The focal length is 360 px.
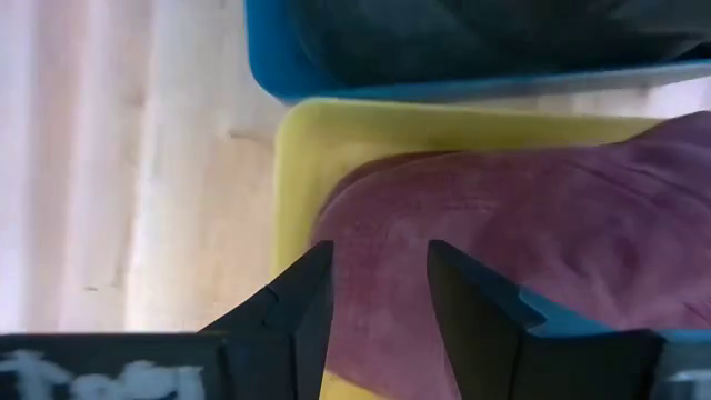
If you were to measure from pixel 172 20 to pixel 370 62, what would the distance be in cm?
12.5

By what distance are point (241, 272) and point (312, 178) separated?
0.07 metres

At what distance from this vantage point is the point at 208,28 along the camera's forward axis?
217 mm

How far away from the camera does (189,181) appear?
22.0 cm

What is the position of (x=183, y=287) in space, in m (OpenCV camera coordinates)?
(-0.107, 0.053, 0.223)

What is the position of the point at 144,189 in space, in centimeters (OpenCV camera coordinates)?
(-13.1, -0.8, 22.2)

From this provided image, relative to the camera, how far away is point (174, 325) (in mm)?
224

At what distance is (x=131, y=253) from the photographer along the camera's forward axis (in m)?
0.22

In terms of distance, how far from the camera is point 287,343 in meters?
0.06

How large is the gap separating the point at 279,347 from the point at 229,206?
0.18m

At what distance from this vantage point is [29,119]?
223mm

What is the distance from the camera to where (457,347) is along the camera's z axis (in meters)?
0.08

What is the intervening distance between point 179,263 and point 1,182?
4.92 inches

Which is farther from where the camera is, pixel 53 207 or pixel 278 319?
pixel 53 207

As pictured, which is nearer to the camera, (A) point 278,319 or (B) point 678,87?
(A) point 278,319

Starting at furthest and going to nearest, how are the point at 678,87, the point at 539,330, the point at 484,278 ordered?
the point at 678,87
the point at 484,278
the point at 539,330

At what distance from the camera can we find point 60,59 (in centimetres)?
22.1

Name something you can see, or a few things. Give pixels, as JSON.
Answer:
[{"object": "maroon hat", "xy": [501, 222]}]
